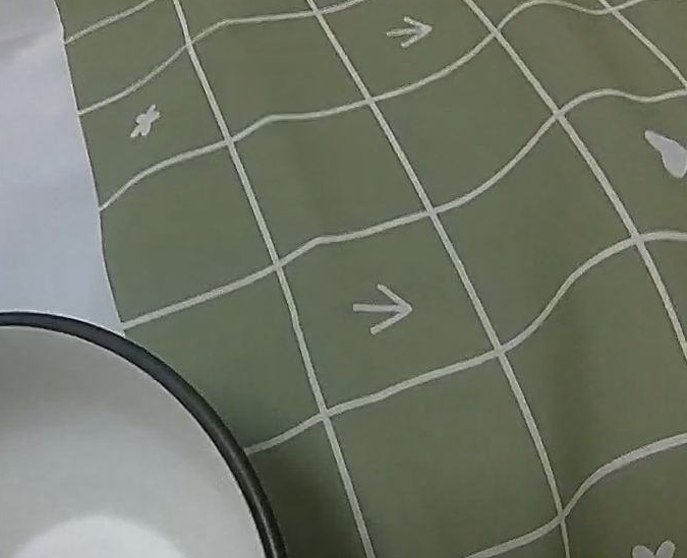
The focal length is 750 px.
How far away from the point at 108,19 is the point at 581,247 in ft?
0.690

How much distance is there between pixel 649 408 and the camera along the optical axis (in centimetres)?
15.8

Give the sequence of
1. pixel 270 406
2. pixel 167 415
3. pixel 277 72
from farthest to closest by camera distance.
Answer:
pixel 277 72 → pixel 270 406 → pixel 167 415

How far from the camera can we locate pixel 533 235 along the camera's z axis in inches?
8.12

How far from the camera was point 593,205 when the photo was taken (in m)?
0.191

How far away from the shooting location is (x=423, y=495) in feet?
0.605

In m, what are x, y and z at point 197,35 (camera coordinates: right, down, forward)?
(-0.051, -0.094, 0.275)

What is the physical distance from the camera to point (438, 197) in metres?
0.225

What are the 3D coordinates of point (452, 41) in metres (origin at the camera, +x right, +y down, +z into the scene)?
(0.039, -0.083, 0.253)

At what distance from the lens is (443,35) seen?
25.6 cm

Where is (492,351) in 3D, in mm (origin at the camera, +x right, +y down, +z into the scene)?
(40, 18, 199)

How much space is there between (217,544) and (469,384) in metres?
0.085

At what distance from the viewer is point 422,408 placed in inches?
7.68

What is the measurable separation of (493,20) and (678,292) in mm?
123

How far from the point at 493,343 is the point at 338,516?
0.061 meters

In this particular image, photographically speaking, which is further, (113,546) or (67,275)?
(67,275)

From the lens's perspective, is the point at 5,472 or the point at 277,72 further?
the point at 277,72

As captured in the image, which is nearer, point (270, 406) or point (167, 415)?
point (167, 415)

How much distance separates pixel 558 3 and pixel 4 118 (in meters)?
0.212

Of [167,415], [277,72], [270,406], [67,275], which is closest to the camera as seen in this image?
[167,415]

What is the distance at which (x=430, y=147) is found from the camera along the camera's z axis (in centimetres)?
23.4

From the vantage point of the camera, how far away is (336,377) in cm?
20.3
